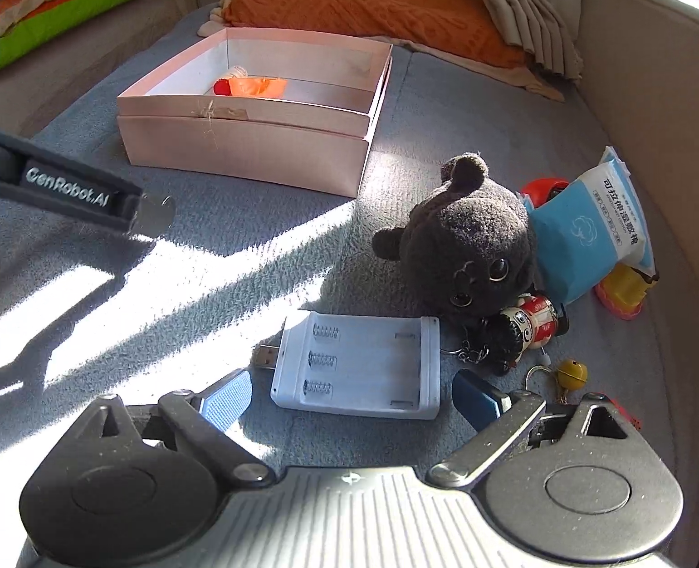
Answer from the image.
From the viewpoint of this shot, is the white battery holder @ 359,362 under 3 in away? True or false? false
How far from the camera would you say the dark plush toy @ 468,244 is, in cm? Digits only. 12.9
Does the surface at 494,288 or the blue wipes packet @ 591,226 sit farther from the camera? blue wipes packet @ 591,226
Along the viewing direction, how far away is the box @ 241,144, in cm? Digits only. 21.1
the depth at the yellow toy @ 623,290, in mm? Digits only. 200
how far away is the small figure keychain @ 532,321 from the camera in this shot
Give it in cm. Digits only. 16.3
